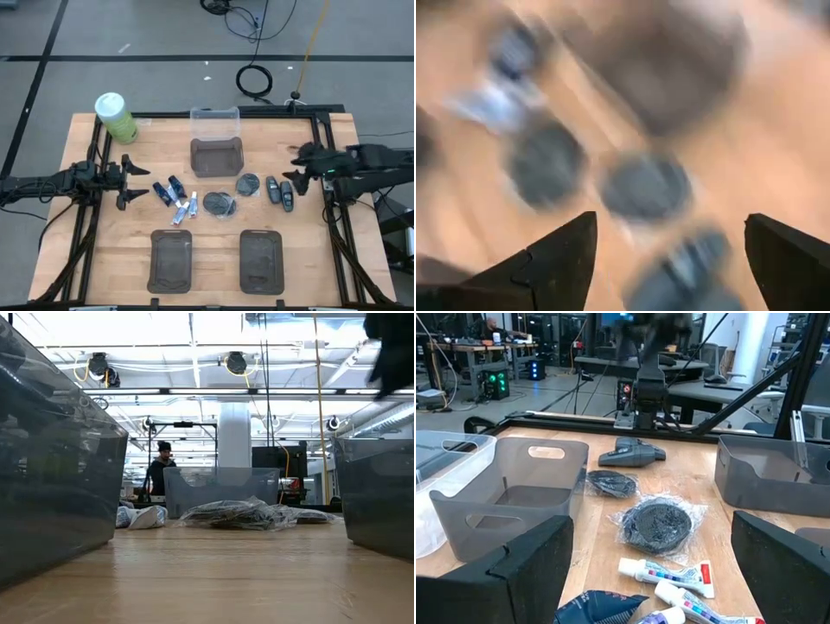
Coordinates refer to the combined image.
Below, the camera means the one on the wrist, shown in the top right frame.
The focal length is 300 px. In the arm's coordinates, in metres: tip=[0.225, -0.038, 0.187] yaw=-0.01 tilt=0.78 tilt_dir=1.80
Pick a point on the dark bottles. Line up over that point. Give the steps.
Dark bottles: pixel (687, 281)
Going straight down, the gripper lands at: (698, 269)
Offset right in the picture ≈ -0.011 m
Offset up in the picture ≈ -0.010 m
Picture right, in the arm's axes = (cos(yaw), sin(yaw)) = (cos(-0.01), sin(-0.01)) = (1.000, -0.010)
Picture up, in the arm's axes = (-sin(yaw), cos(yaw)) = (0.010, 1.000)
Move = offset right · picture right + offset up · picture up = -0.011 · (1.000, -0.010) + (-0.010) · (0.010, 1.000) = (-0.011, -0.010) m
Goal = tip + move = (0.225, -0.038) + (-0.011, -0.010) = (0.214, -0.048) m
Length of the move = √((-0.011)² + (-0.010)²) = 0.015 m
Already lined up (within 0.02 m)? 0.015 < 0.02, so yes
